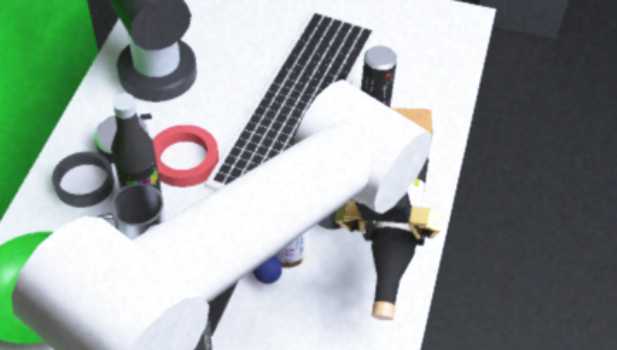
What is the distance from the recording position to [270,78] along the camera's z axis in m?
1.562

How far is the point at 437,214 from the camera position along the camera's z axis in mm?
1156

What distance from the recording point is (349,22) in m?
1.653

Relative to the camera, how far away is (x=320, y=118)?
961mm

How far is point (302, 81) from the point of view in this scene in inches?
61.24

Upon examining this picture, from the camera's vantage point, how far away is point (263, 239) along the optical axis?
31.40 inches

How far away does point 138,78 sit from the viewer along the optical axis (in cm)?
152.5

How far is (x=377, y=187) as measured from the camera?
0.935 meters

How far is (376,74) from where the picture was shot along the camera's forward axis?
143.1 cm

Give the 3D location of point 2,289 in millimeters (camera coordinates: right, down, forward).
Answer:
(-435, 163, 1302)
